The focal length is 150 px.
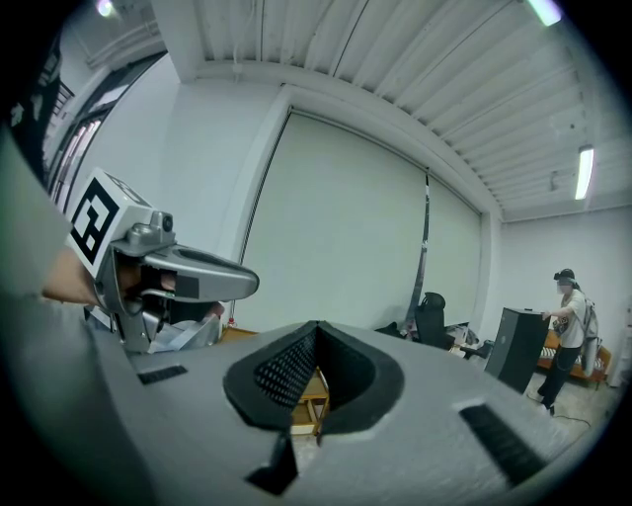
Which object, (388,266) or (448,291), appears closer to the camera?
(388,266)

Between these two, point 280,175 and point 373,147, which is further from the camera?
point 373,147

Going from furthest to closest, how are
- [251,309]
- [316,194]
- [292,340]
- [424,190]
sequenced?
[424,190] > [316,194] > [251,309] > [292,340]

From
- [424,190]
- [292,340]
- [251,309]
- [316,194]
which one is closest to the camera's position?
[292,340]

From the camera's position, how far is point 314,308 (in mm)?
1193

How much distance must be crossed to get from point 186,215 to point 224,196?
301 mm

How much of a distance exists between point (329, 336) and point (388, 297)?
161.3cm

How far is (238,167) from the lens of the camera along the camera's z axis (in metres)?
0.910

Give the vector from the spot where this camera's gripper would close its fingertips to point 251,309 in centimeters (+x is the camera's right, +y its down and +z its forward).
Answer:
(-47.6, 40.8, 92.7)

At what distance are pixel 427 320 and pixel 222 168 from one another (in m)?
2.121

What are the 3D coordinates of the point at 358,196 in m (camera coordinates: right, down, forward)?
(0.417, -0.503, 1.353)

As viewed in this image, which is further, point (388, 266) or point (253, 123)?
point (388, 266)

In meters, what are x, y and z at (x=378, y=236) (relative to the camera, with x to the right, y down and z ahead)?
(0.625, -0.119, 1.404)

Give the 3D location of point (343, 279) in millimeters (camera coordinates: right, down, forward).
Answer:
(244, 266, 1281)

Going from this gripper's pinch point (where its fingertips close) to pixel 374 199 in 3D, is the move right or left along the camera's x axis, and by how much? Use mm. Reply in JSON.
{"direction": "right", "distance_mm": 605}

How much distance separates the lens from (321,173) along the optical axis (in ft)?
4.119

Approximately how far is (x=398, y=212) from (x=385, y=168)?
0.524 m

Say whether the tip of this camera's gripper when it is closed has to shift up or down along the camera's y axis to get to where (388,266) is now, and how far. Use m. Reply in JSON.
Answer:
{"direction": "down", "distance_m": 0.127}

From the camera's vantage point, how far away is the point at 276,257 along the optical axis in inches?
43.94

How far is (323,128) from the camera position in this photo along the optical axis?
1286 millimetres

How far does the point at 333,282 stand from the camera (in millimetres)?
1251

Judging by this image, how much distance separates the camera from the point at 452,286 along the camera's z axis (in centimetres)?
178.5

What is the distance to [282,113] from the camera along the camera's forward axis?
3.391 feet

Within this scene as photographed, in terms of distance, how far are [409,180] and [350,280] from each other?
1432mm

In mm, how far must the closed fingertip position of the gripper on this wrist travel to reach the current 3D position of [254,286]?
66

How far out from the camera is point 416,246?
1.565 m

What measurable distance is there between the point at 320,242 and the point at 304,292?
1.389 ft
